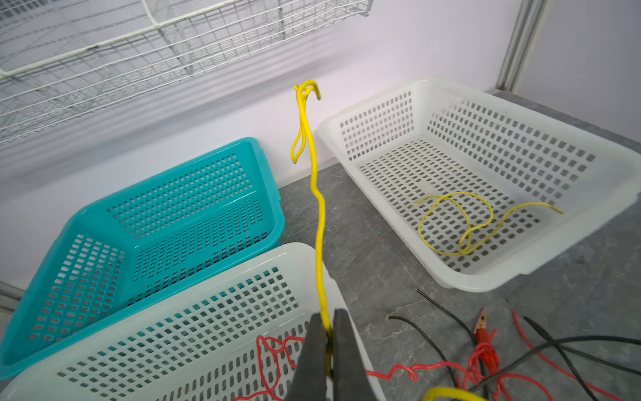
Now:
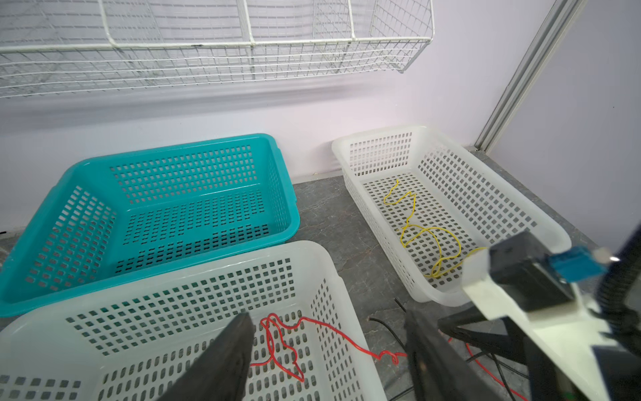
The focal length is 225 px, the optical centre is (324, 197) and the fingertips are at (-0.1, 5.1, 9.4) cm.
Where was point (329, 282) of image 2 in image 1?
[323, 287]
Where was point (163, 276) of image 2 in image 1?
[140, 314]
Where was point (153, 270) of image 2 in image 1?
[131, 309]
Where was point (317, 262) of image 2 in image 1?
[308, 265]
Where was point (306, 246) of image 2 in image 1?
[292, 249]
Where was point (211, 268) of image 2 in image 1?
[191, 295]
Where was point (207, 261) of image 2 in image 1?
[187, 288]
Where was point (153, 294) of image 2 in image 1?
[137, 334]
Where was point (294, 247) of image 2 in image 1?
[278, 253]
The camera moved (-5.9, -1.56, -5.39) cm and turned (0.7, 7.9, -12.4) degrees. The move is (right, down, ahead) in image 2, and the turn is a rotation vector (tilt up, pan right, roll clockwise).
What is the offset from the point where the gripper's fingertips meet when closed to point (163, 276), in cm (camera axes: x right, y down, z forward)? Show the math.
Match in image 1: (140, 314)
Lens distortion: small
With the camera's turn undone = (140, 314) rotated by (-0.7, -7.9, 12.4) degrees = (54, 283)
Parallax in x = 54 - 163 = -109 px
Pixels from centre = 54 - 324 = -270 px
Depth = (focal length * move right - pixels from centre * move ahead) / parallax = (225 * (-5.9) - (-270) * (-5.39)) / (-109) = (-1327.5 - 1455.3) / (-109) = -2782.8 / (-109) = 25.5 cm
Right of the camera: about -18.3 cm
Down from the camera: about 8.4 cm
Offset = (right, down, depth) - fingertips = (-18.3, 8.4, 25.5) - (-0.1, 5.1, 9.4) = (-18.2, 3.3, 16.1) cm
Between the fingers? no
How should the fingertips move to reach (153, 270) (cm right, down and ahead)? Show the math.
Match in image 1: (131, 309)
Lens distortion: small
With the camera's turn undone = (131, 309) rotated by (-0.7, -7.9, 12.4) degrees = (44, 275)
Parallax in x = 44 - 153 = -109 px
Pixels from centre = 44 - 324 = -280 px
Depth = (focal length * move right - pixels from centre * move ahead) / parallax = (225 * (-5.9) - (-280) * (-5.39)) / (-109) = (-1327.5 - 1509.2) / (-109) = -2836.7 / (-109) = 26.0 cm
Right of the camera: about -19.8 cm
Down from the camera: about 8.0 cm
Offset = (right, down, depth) - fingertips = (-19.8, 8.0, 26.0) - (-0.1, 5.1, 9.4) = (-19.7, 2.9, 16.6) cm
Between the fingers? no
